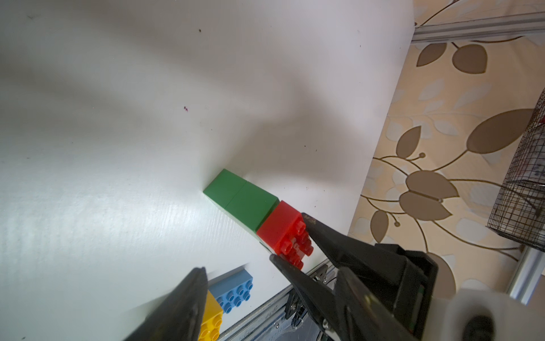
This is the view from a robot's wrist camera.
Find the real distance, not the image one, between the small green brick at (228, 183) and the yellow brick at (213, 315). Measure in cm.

12.8

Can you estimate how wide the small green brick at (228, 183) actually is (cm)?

3.1

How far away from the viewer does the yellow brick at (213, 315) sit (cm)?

19.4

